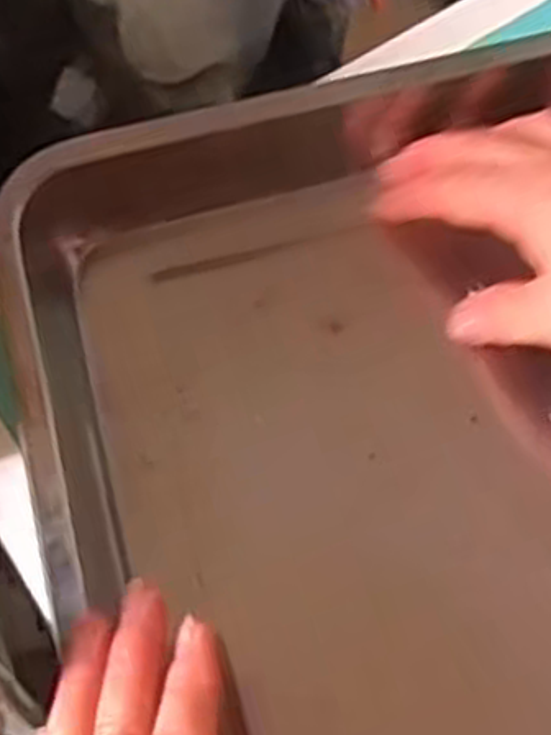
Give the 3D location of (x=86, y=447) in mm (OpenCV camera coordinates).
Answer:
(-69, 29, 423)

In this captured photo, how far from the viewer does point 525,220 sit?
15.48 inches

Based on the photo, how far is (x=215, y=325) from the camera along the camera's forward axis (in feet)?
1.482

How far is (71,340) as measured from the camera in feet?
1.460

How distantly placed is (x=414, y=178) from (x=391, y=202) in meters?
0.013

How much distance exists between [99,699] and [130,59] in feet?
2.142

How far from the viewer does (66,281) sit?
1.494 feet

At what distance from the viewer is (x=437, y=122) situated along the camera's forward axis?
0.470 meters

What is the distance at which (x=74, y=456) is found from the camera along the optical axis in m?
0.408

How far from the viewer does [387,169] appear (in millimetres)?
460

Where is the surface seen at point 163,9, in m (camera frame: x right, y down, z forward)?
(-0.084, -0.272, 0.859)

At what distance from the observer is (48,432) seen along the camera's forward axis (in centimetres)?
40.2

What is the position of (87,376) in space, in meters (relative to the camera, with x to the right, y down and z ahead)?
(-0.072, 0.003, 0.443)

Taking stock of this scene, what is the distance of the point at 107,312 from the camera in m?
0.459
